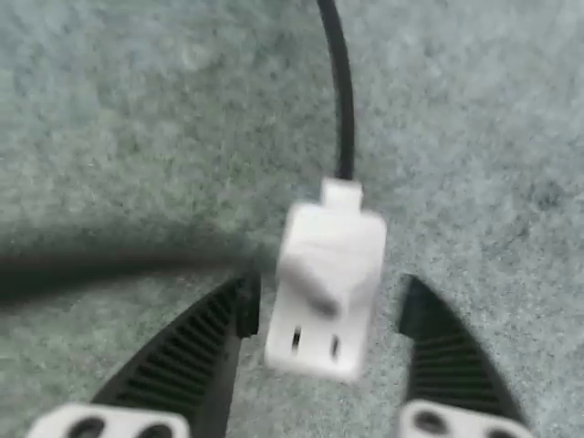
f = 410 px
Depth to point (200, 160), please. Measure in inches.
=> ~6.3 inches.
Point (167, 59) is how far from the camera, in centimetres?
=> ~15.9 centimetres.
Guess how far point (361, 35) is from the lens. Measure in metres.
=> ~0.159 metres.
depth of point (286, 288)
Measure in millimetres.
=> ~131 millimetres.
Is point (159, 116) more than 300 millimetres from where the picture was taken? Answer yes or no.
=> No.
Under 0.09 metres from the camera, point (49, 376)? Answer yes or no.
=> No.
